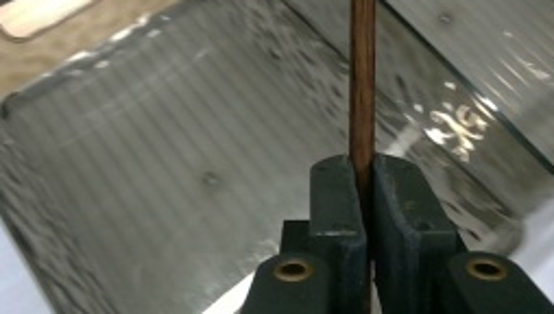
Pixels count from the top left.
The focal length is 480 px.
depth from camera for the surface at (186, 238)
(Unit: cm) 25.8 cm.
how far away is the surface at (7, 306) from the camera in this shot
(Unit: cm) 25.5 cm.
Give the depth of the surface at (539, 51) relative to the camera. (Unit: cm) 29.0 cm.
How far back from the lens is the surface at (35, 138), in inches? 11.6 in.
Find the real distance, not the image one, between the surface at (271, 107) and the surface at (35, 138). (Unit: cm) 14.1 cm.
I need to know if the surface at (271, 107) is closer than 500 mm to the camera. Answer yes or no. Yes.
